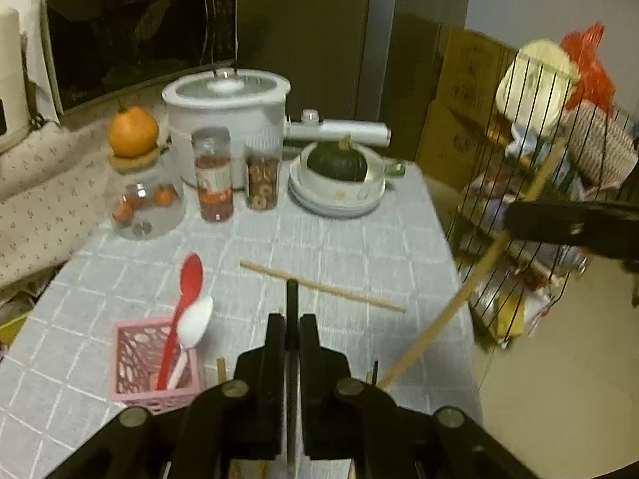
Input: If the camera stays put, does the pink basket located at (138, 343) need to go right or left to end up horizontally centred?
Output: Right.
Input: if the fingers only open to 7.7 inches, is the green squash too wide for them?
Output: No.
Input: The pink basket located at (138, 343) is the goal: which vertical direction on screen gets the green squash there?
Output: Down.
